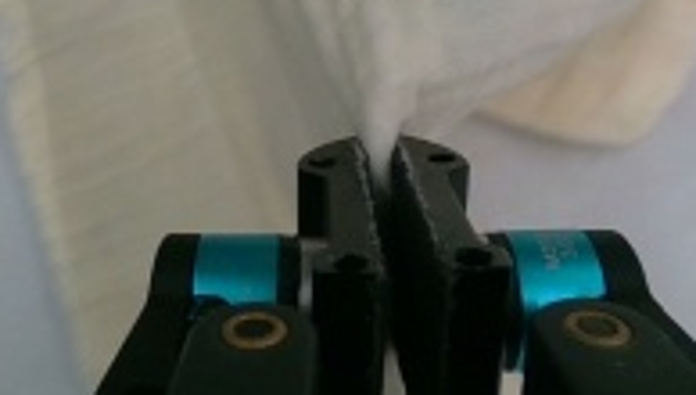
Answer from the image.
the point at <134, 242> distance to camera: 0.18 metres.
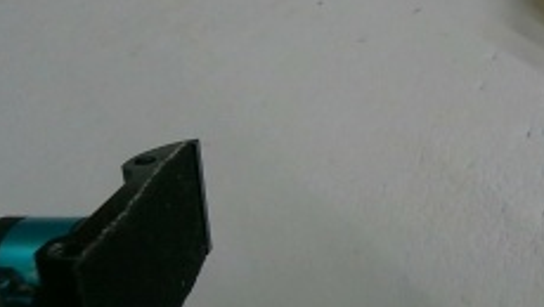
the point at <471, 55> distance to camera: 0.20 metres.
